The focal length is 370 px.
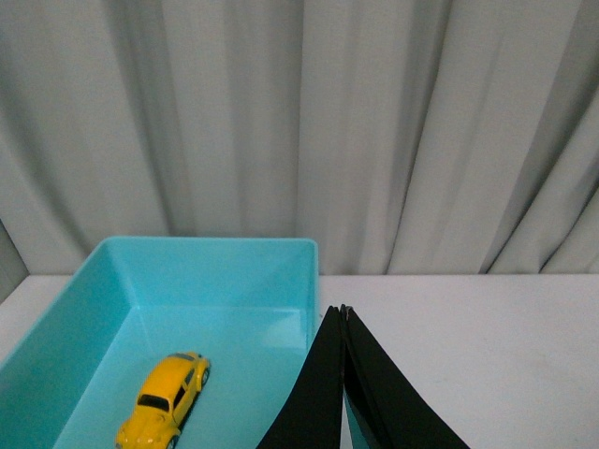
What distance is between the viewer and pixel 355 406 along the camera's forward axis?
0.078m

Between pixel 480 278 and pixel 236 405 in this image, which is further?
pixel 480 278

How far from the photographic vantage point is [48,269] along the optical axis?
51.2cm

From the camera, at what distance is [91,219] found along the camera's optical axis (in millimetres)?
463

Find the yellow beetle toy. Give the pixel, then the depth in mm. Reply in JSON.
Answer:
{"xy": [164, 401], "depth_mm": 310}

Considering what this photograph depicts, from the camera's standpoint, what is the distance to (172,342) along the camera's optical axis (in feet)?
1.378

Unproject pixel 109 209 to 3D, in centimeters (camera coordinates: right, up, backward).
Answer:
(-22.3, 2.5, -43.8)

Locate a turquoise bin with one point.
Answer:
[226,251]

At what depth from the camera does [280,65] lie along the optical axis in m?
0.360

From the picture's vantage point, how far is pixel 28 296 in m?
0.487

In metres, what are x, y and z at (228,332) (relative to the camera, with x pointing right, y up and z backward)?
(-0.081, -0.119, -0.432)

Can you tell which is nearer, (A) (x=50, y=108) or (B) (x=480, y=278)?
(A) (x=50, y=108)

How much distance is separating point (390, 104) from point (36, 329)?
380 millimetres

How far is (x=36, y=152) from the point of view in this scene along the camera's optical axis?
406 mm

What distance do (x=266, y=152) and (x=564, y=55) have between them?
1.015 feet

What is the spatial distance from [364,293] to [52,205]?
400 millimetres

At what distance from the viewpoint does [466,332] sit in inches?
17.40

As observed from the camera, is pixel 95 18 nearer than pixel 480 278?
Yes

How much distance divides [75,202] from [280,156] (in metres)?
0.256
